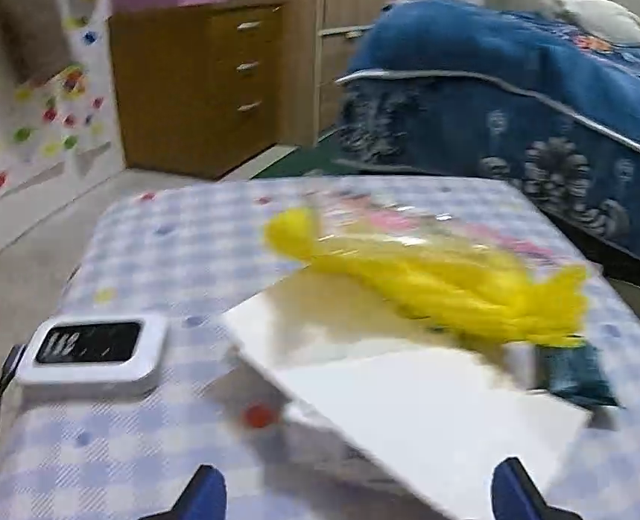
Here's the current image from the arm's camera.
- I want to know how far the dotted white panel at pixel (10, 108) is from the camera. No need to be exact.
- 1092 mm
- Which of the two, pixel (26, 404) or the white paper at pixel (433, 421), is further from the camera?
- Pixel (26, 404)
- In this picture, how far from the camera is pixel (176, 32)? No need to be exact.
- 1254 mm
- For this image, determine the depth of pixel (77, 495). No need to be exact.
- 181 mm
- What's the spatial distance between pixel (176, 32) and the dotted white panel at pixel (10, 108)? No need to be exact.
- 542 mm
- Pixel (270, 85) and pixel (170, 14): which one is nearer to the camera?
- Pixel (170, 14)
